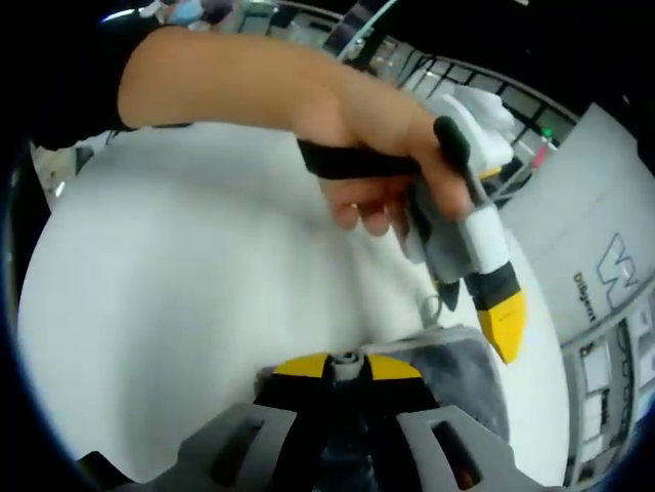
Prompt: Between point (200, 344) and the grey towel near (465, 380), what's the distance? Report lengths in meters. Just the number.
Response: 0.198

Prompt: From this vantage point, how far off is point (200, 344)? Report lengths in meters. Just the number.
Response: 0.120

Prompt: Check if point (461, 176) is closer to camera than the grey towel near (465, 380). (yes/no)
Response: yes

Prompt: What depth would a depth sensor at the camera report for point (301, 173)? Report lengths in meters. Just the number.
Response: 0.276

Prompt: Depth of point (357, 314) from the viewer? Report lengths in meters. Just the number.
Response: 0.192

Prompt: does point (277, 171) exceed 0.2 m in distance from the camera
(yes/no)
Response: yes

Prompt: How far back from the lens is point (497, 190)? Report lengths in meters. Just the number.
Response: 1.887

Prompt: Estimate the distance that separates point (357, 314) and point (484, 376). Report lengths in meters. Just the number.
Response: 0.133

